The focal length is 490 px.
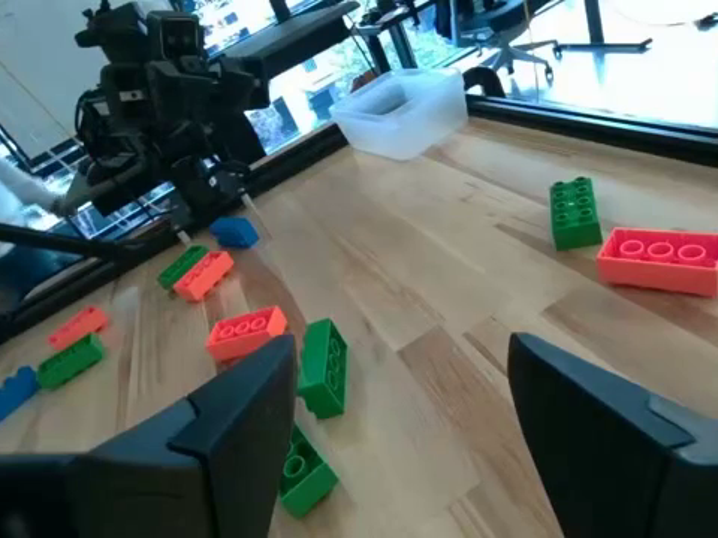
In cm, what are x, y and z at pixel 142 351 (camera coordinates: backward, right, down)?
(-50.1, -22.3, 8.6)

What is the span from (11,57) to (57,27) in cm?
32.1

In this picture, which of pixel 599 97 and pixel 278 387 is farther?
pixel 599 97

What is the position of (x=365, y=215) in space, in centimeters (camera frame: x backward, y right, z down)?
(-53.6, 0.8, -5.8)

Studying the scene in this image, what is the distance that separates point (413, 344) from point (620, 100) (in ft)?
8.720

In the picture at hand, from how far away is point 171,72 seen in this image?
1.603ft

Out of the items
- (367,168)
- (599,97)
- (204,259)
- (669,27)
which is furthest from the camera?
(669,27)

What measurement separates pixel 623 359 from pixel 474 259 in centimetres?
14.8

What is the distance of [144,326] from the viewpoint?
1.798 ft

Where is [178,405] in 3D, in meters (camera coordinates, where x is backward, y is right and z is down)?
(-0.073, -0.027, 0.021)

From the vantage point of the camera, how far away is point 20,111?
2959 mm

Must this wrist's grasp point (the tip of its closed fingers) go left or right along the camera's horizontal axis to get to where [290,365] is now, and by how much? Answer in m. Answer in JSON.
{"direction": "left", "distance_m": 0.025}

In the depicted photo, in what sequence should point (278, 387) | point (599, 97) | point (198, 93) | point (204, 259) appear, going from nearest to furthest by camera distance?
point (278, 387), point (198, 93), point (204, 259), point (599, 97)

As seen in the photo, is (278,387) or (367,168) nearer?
(278,387)

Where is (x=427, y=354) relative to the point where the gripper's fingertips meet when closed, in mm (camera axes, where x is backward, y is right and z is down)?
(-222, 35, 40)

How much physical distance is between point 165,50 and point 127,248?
31.3cm

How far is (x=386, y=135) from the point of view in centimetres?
60.9

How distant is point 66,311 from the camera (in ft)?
2.286

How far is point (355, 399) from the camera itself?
1.066ft

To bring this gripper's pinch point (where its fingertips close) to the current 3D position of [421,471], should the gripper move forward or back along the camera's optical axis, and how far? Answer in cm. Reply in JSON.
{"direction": "forward", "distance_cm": 15.4}

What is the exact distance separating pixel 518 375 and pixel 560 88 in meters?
3.240

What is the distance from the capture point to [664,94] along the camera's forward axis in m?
2.346

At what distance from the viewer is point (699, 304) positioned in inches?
10.78

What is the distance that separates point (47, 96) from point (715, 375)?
362.4 cm

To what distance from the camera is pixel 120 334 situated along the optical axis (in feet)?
1.837

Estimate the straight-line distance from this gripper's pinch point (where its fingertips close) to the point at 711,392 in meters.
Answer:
0.206

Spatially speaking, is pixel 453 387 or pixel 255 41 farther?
pixel 255 41
